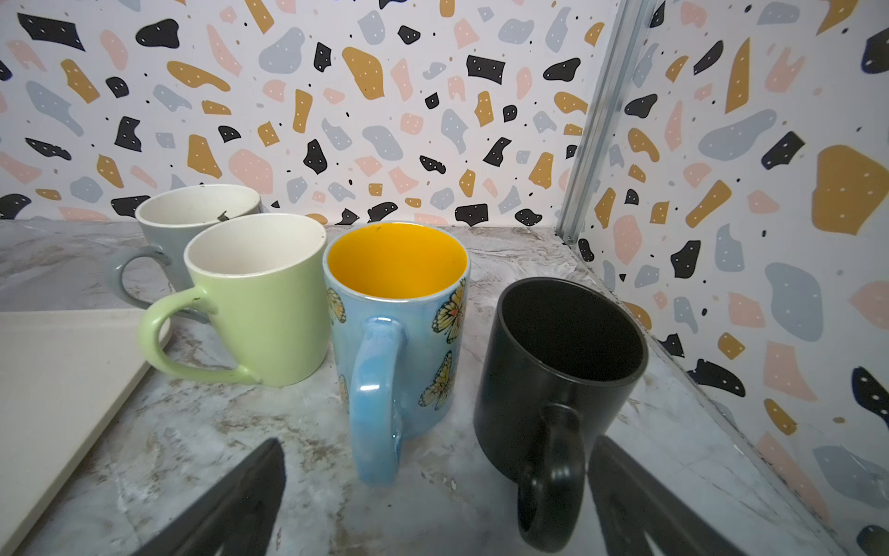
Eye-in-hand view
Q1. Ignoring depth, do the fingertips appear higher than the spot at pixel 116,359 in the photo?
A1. no

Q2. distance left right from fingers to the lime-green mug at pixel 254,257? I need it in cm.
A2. left by 13.4 cm

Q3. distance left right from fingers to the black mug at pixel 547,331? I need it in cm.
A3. right by 7.7 cm

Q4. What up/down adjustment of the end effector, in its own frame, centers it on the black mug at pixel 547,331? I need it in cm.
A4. down by 4.4 cm

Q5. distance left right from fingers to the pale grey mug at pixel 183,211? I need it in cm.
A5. left by 21.7 cm

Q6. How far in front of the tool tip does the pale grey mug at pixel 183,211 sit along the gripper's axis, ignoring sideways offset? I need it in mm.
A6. 194 mm

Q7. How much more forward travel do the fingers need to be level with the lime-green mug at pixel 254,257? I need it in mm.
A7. 143 mm

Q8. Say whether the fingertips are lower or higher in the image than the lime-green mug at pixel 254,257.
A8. lower

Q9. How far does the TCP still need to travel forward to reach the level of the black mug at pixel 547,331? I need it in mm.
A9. 120 mm

